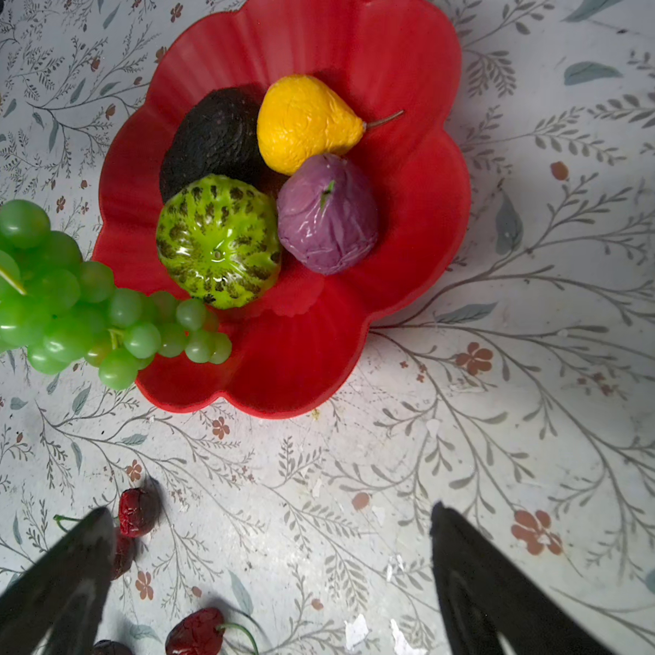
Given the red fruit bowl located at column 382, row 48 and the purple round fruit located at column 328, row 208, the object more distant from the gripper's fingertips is the red fruit bowl.
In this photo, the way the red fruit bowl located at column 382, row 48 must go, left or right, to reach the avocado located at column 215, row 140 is left.
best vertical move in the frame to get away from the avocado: down
